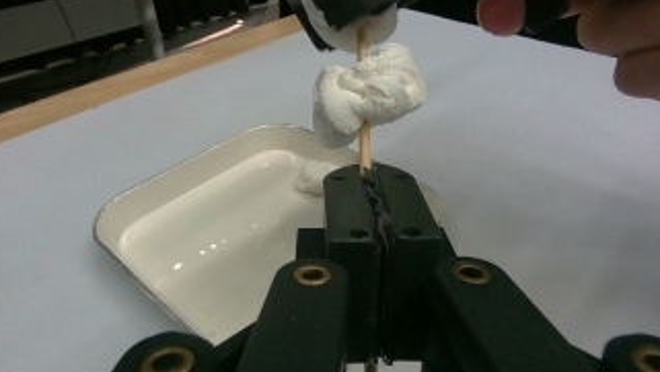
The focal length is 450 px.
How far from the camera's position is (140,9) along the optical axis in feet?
5.335

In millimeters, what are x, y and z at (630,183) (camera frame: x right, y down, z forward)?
(198, -1, 296)

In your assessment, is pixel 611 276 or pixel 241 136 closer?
pixel 611 276

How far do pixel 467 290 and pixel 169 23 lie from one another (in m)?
2.438

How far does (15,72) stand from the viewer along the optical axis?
178.8cm

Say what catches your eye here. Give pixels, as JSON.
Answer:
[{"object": "marshmallow", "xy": [367, 95]}, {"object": "thin wooden skewer", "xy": [362, 153]}]

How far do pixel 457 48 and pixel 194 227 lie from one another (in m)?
0.350

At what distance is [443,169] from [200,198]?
0.533 feet

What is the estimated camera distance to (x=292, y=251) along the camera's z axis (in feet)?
0.801

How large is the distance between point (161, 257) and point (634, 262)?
0.257 metres

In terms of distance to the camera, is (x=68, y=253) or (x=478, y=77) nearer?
(x=68, y=253)

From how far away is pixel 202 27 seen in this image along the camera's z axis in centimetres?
232.0

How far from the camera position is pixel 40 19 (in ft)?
4.732

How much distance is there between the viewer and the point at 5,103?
1649mm

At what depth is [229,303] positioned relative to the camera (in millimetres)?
217

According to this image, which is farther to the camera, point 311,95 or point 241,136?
point 311,95

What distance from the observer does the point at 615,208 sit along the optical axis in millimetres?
277

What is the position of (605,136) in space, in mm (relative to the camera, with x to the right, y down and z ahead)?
(210, -38, 343)
